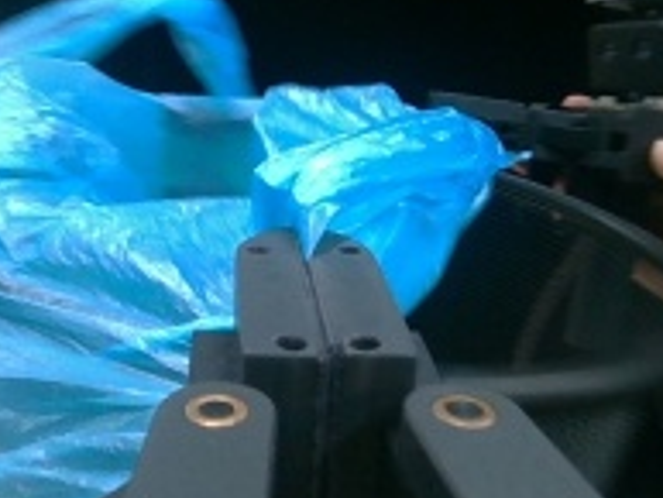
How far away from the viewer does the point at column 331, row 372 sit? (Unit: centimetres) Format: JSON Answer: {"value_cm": 8.3}
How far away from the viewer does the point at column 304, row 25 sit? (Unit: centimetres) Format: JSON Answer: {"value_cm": 130.2}
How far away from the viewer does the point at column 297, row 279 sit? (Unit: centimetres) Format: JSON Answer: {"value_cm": 9.9}
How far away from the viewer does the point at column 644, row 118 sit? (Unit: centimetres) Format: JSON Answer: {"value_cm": 31.0}
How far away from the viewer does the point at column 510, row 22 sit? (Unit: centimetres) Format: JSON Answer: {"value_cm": 116.4}
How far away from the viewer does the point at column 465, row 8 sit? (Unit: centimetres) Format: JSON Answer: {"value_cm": 118.5}
